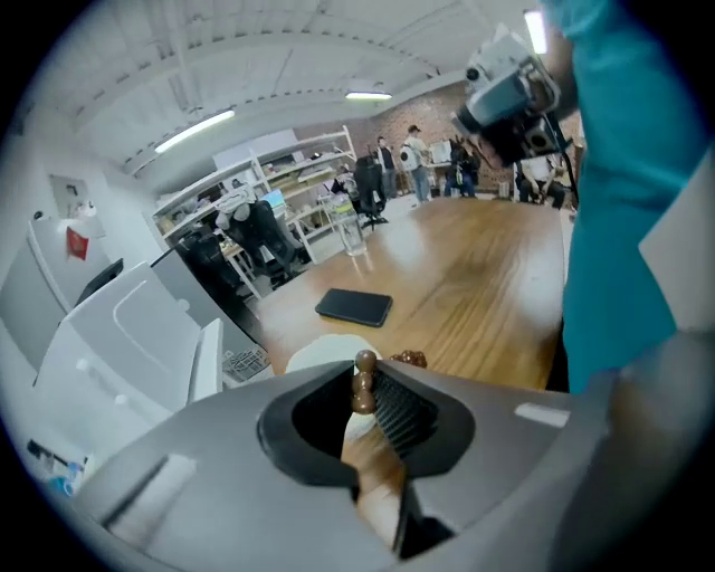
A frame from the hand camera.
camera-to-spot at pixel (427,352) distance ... 11.0 inches
